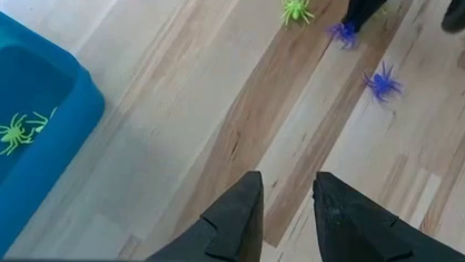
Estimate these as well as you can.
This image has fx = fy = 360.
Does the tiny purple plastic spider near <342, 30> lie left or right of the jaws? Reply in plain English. Right for the tiny purple plastic spider near <342, 30>.
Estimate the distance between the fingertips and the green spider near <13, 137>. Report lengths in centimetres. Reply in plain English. Estimated at 26.9 centimeters.
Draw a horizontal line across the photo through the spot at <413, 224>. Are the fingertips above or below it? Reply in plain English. In the photo, the fingertips are above the spot at <413, 224>.
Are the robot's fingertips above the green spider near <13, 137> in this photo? No.
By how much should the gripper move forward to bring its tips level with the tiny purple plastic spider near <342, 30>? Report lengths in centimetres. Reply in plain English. The tiny purple plastic spider near <342, 30>: 22.6 centimeters.
